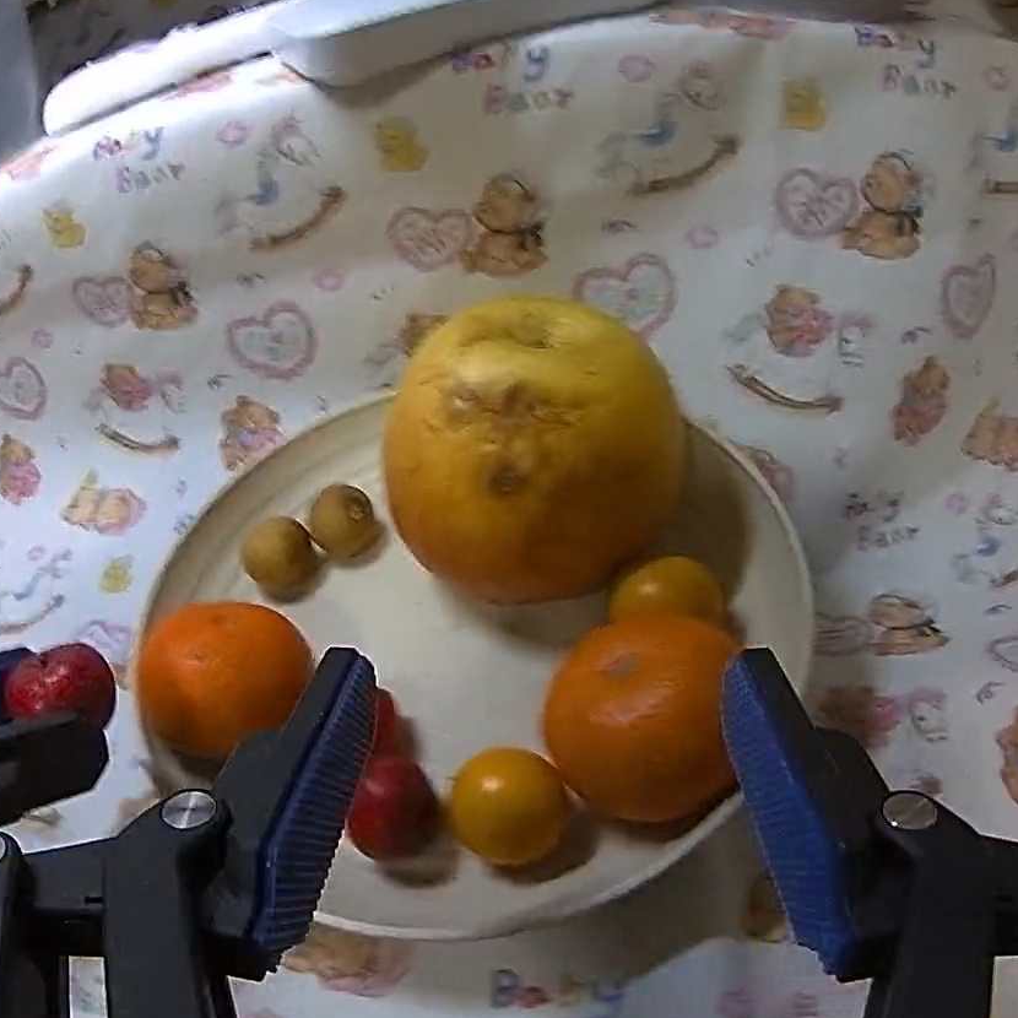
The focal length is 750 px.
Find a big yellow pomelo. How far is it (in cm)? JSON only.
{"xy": [534, 451], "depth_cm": 17.9}
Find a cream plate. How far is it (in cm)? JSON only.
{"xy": [465, 672], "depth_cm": 20.7}
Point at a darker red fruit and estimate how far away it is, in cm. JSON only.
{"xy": [63, 678], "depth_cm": 13.1}
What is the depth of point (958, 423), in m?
0.264
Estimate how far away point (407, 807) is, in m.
0.155
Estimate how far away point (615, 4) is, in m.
0.214
